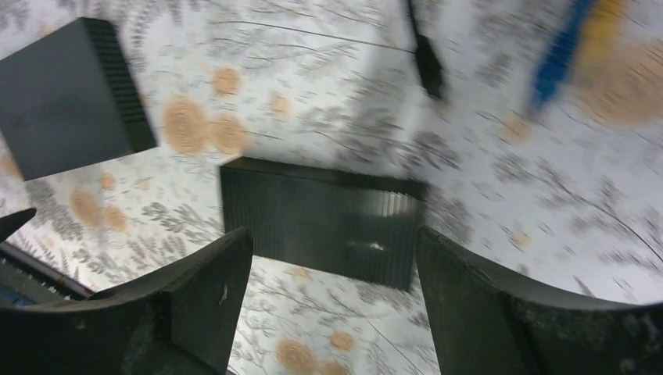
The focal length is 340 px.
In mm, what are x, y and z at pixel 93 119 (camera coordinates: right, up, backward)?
(-189, 56, -263)

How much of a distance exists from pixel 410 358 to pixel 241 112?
225mm

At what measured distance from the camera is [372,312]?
259 mm

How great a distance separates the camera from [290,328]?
295 millimetres

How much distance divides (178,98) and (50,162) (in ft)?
0.478

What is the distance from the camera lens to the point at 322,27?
204 mm

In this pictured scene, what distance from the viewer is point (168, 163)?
283mm

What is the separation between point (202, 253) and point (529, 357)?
0.092 meters

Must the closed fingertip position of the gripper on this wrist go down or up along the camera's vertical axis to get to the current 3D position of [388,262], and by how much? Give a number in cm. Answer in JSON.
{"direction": "down", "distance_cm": 2.7}

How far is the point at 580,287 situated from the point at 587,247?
0.027 m

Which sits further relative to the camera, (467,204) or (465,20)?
(467,204)

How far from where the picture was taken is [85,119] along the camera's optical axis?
26.5cm

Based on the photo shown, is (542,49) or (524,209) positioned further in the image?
(524,209)

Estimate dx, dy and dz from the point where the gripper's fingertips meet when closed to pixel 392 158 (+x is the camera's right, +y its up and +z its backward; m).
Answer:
(0.037, 0.039, -0.066)

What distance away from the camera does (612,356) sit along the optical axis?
0.048m

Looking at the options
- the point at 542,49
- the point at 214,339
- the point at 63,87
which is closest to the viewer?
the point at 214,339

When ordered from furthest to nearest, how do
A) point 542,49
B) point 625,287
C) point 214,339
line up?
1. point 625,287
2. point 542,49
3. point 214,339

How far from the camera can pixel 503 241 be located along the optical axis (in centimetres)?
20.7

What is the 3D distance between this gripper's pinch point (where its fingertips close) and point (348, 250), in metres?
0.073

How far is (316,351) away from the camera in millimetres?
293

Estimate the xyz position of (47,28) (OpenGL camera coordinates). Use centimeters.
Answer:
(-24.2, 13.7, -28.2)

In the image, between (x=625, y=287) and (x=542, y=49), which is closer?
(x=542, y=49)

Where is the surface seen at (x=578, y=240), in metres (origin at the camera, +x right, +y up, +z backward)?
(0.140, -0.028, -0.192)

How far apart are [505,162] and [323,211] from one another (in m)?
0.112

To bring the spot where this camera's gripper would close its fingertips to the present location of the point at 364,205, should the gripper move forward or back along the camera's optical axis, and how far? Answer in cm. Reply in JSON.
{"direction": "forward", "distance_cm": 5.6}

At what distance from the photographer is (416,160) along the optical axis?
210 mm

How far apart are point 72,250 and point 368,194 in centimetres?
36.5
